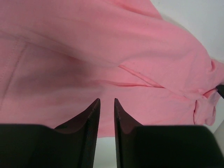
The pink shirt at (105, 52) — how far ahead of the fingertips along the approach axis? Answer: 4.0 cm in the pointing direction.
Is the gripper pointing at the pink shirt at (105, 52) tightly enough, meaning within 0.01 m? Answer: no
